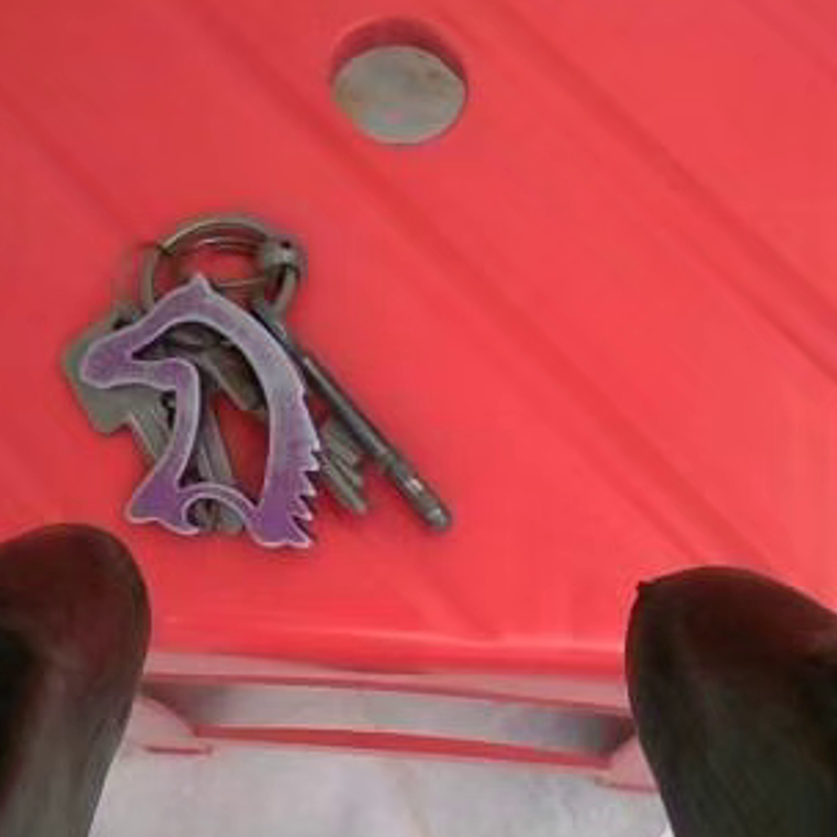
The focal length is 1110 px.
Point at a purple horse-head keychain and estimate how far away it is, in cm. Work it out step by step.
Location: (163, 499)
Edge pixels: (164, 298), (239, 519)
Apparent size = √((239 − 164)² + (519 − 298)²) = 233 px
Physical size ≈ 5.0 cm
Distance = focal length × physical size / apparent size = 1110 × 5.0 / 233 = 23.8 cm
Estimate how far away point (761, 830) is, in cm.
7.5
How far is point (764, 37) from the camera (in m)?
0.240
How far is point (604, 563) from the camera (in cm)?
22.4
